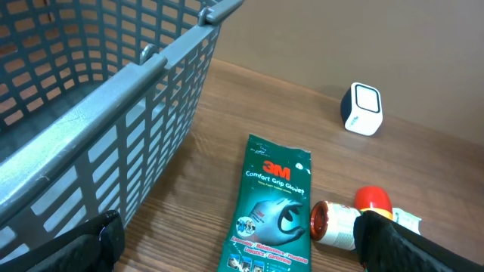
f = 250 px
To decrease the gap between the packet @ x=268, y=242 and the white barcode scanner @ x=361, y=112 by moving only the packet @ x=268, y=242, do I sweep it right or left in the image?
Right.
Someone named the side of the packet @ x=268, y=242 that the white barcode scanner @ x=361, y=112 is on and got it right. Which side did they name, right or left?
Right.
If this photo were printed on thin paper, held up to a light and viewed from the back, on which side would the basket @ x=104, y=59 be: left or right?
Right.
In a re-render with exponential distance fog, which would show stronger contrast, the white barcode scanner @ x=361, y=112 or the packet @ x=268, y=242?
The packet.
